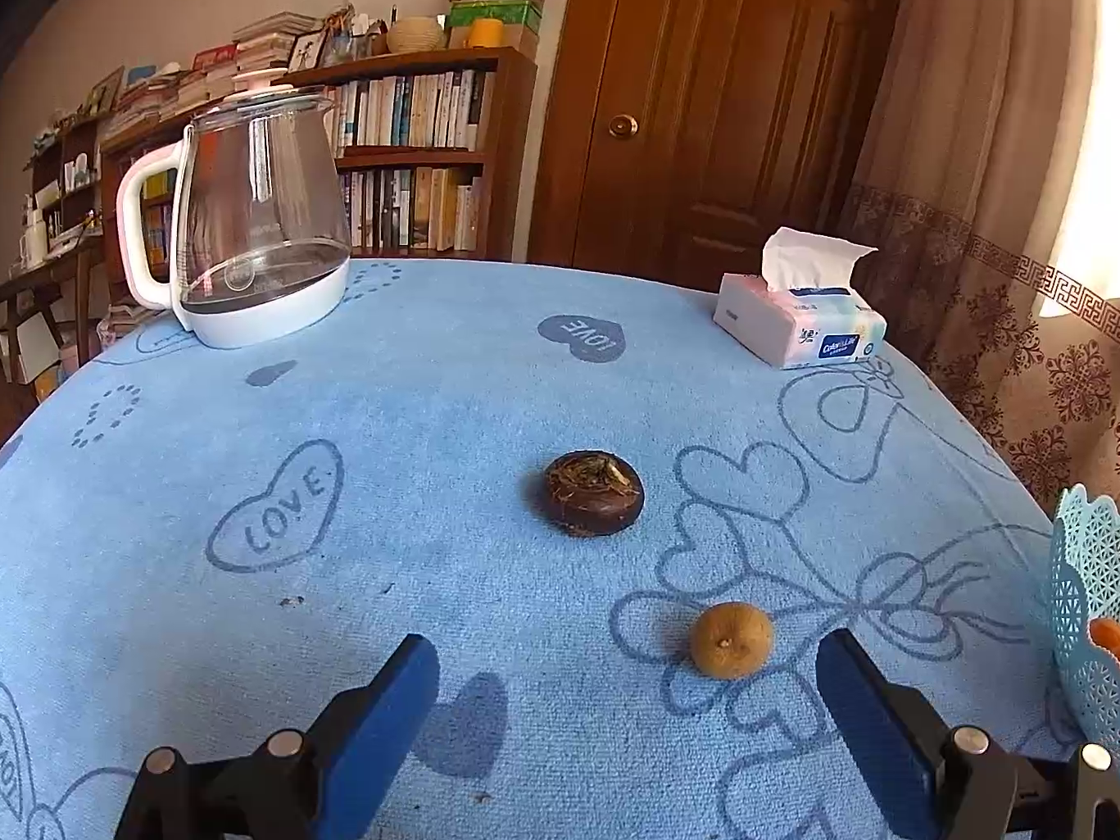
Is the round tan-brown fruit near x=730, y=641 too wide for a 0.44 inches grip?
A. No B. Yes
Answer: B. Yes
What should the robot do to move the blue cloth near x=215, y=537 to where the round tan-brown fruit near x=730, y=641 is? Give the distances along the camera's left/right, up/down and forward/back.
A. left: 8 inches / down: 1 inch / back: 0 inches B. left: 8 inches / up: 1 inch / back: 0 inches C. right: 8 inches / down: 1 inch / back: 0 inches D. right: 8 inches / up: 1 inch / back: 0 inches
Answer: C. right: 8 inches / down: 1 inch / back: 0 inches
